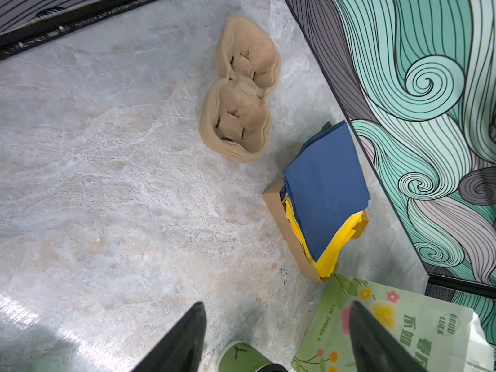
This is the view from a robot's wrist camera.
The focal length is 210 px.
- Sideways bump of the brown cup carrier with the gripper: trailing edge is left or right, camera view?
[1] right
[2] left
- 1
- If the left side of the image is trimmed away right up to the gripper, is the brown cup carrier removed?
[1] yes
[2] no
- 1
